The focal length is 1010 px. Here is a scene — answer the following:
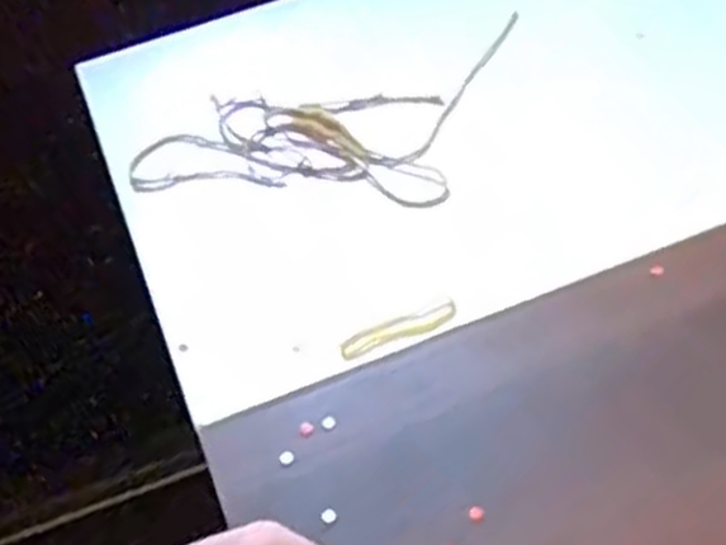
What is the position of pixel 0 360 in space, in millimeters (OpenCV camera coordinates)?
(-149, 36, 417)

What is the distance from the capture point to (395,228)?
48.5cm

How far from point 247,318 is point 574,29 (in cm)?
41.3

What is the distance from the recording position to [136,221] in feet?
1.721

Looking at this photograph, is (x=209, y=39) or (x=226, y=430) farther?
(x=209, y=39)

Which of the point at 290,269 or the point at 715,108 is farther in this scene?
the point at 715,108

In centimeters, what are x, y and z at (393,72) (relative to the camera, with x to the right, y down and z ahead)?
(2.2, -14.2, 72.1)

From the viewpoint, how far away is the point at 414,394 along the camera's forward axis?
0.422m

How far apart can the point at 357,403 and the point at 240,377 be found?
2.29 inches

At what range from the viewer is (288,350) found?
1.460 feet

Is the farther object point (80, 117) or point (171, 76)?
point (171, 76)

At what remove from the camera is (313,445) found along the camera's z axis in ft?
1.340

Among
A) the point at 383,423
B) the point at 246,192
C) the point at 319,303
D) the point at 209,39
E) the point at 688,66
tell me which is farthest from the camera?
the point at 688,66

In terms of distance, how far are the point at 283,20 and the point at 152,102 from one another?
0.325 ft

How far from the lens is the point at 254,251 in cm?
48.8

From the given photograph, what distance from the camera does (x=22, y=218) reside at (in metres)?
0.418

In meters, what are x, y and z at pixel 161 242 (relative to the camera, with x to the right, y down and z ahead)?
(-0.101, -0.015, 0.508)

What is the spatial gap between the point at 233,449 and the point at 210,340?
0.206 feet

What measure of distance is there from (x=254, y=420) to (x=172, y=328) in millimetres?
66

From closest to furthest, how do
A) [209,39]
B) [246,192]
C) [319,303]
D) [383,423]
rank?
[383,423] → [319,303] → [246,192] → [209,39]

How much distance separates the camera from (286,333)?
45.0 cm

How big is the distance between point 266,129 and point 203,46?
0.121m

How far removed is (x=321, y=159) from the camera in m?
0.532
